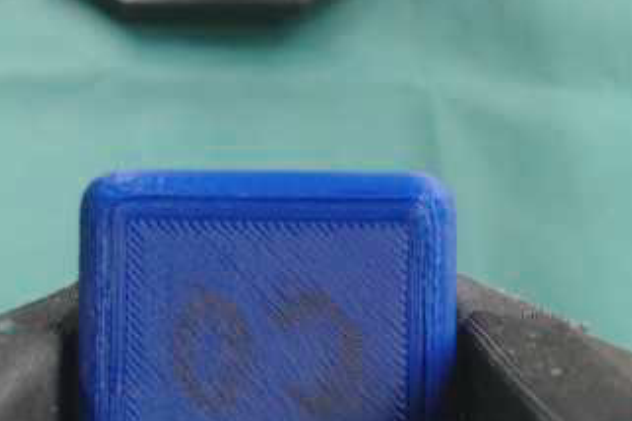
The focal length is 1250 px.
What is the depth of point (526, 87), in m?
0.565
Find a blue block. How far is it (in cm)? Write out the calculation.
Pixel: (270, 311)
Opposite edges: (81, 353), (453, 353)
Apparent size = 453 − 81 = 372 px
True size ≈ 4.2 cm
Distance = focal length × true size / apparent size = 1250 × 4.2 / 372 = 14.1 cm
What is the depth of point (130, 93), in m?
0.556
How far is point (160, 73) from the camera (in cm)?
56.3
